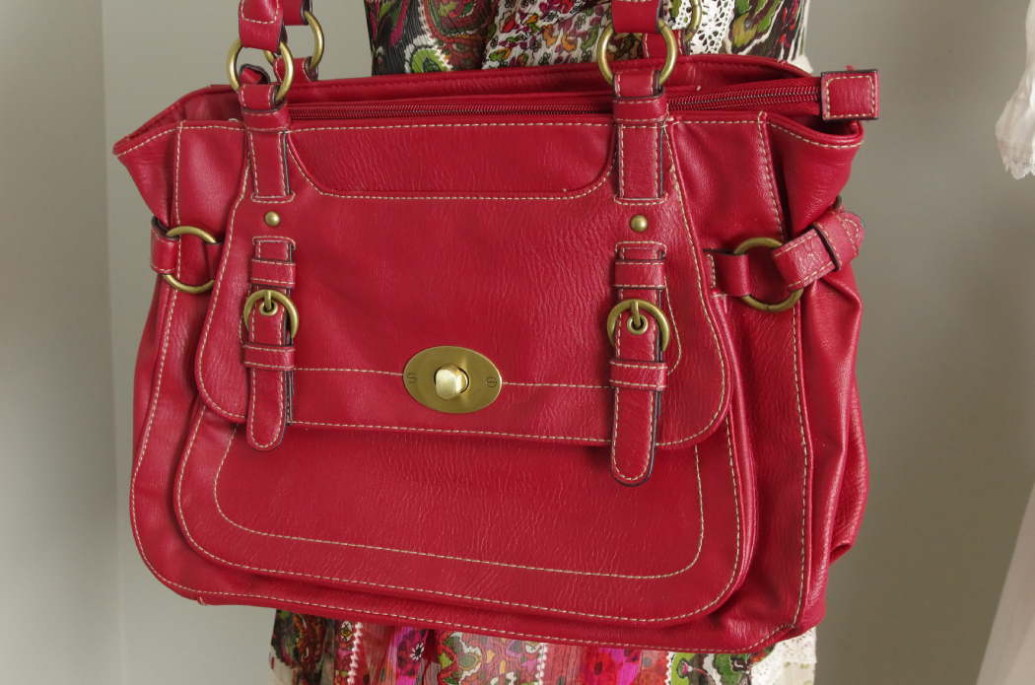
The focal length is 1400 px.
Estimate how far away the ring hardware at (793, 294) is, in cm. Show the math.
Edge pixels: (748, 238), (781, 311)
Real size ≈ 3.9 cm
Size in pixels = √((781 − 748)² + (311 − 238)²) = 80 px
Distance = focal length × real size ÷ size in pixels = 1400 × 3.9 ÷ 80 = 68.2 cm
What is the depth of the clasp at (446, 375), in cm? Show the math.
Edge pixels: (403, 379), (500, 379)
Real size ≈ 5.1 cm
Size in pixels = 500 − 403 = 97 px
Distance = focal length × real size ÷ size in pixels = 1400 × 5.1 ÷ 97 = 73.6 cm
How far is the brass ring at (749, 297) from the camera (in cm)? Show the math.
Edge pixels: (768, 237), (768, 312)
Real size ≈ 3.6 cm
Size in pixels = 312 − 237 = 75 px
Distance = focal length × real size ÷ size in pixels = 1400 × 3.6 ÷ 75 = 67.2 cm
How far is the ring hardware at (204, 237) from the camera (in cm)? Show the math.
Edge pixels: (190, 226), (191, 293)
Real size ≈ 3.8 cm
Size in pixels = √((191 − 190)² + (293 − 226)²) = 67 px
Distance = focal length × real size ÷ size in pixels = 1400 × 3.8 ÷ 67 = 79.4 cm
